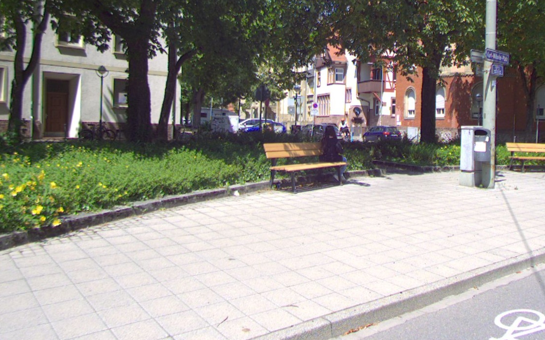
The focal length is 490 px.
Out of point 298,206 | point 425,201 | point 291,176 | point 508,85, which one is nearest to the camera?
point 298,206

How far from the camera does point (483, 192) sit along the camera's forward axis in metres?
9.68

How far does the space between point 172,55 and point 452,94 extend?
2033cm

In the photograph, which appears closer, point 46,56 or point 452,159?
point 452,159

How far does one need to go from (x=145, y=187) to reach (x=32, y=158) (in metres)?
1.97

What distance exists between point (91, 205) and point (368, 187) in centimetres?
532

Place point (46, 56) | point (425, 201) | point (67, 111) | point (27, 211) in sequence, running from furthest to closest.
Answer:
point (67, 111), point (46, 56), point (425, 201), point (27, 211)

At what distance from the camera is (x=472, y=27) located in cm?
1369

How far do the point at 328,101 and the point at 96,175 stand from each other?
56.5 metres

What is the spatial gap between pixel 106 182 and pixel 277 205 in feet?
8.04

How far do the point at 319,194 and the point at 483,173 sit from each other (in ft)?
15.2

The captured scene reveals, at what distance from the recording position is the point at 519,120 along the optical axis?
34626 millimetres

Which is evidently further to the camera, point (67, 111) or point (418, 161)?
point (67, 111)

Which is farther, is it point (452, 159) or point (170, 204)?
point (452, 159)

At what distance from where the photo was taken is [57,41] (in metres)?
25.9

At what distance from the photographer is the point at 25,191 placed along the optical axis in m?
5.46

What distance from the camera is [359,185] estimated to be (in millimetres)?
9696

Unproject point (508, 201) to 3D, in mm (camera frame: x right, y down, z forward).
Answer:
(4340, 560, 8756)

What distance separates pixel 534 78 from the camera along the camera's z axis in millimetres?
31107

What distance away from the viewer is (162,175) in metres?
7.34

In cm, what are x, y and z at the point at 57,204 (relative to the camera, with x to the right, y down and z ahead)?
(-247, 37, 582)

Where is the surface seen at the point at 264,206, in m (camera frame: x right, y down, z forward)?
(-0.11, 0.51, 7.31)

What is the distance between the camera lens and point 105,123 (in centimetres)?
2493
